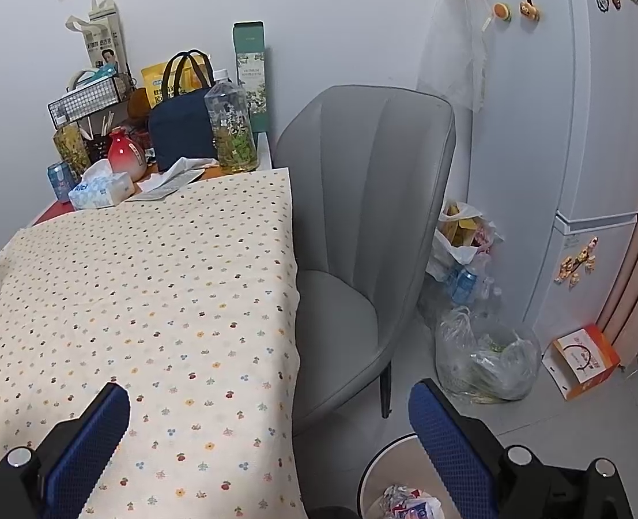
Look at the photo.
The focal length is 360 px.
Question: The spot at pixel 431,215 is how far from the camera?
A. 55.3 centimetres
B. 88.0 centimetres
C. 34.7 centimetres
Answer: A. 55.3 centimetres

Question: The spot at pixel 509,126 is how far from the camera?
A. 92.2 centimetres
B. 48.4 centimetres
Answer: A. 92.2 centimetres

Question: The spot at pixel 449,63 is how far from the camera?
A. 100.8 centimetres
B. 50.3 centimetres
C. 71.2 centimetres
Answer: A. 100.8 centimetres

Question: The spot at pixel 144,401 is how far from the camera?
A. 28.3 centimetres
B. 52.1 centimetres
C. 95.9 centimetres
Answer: A. 28.3 centimetres

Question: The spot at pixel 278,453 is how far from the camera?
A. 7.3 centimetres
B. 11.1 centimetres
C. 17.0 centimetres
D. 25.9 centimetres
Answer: D. 25.9 centimetres

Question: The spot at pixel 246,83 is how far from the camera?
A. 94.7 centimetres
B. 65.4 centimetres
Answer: A. 94.7 centimetres

